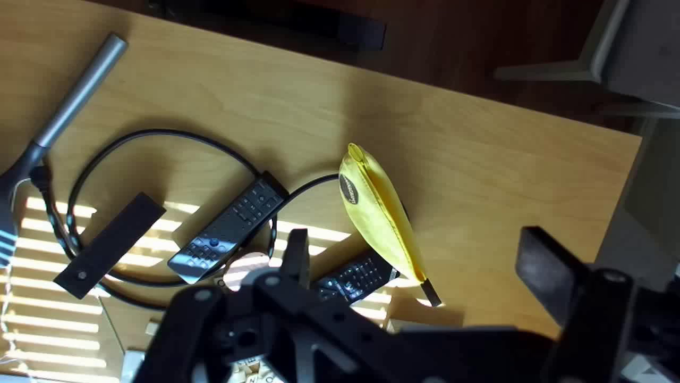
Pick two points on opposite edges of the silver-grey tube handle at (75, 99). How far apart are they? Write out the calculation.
True size ≈ 15.7 cm
Endpoints: (42, 146), (120, 38)
Size in pixels = sqrt((120 - 42)^2 + (146 - 38)^2) = 133 px
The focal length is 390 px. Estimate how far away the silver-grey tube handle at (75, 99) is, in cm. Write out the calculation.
Distance from the camera = focal length * true size / size in pixels = 390 * 15.7 / 133 = 46.0 cm
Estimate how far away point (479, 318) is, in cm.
63.7
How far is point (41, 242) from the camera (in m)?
0.510
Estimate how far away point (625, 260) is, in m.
1.256
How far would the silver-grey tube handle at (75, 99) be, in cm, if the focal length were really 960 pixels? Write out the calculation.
Distance from the camera = focal length * true size / size in pixels = 960 * 15.7 / 133 = 113.3 cm
